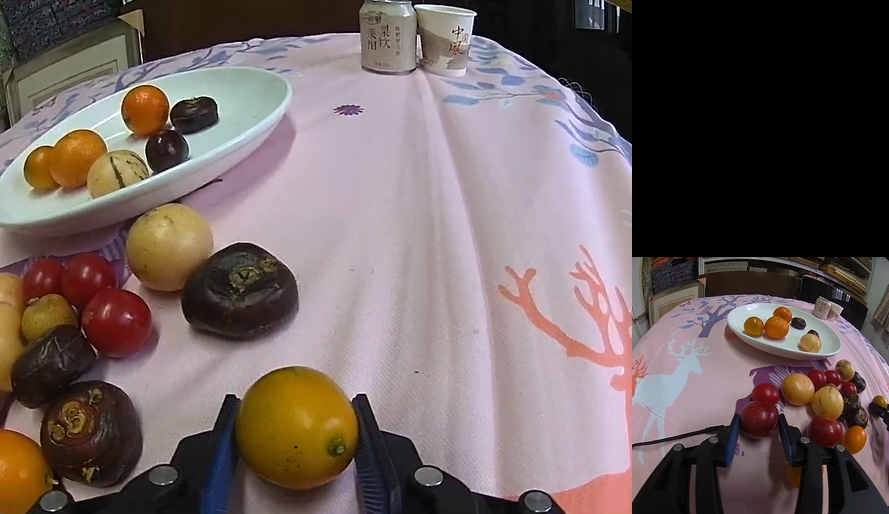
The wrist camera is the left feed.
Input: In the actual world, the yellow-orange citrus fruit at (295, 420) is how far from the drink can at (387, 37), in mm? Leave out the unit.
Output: 403
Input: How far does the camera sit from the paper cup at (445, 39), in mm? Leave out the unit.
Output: 355
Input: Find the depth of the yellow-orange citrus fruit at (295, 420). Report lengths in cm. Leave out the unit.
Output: 9.1
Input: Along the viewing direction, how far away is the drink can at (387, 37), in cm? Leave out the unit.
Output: 35.9
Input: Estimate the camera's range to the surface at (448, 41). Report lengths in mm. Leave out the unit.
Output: 356
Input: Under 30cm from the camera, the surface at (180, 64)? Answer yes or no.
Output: no
